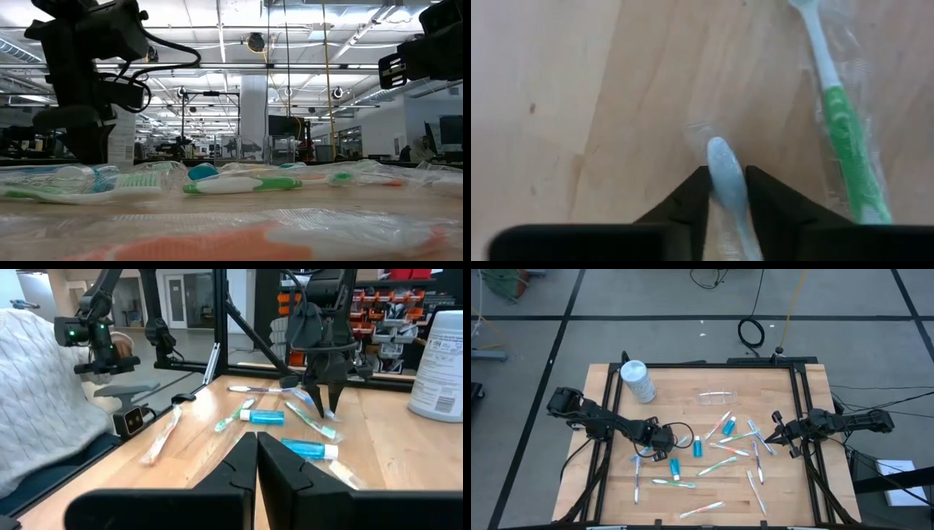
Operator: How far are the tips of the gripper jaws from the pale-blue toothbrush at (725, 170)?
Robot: 1.4 centimetres
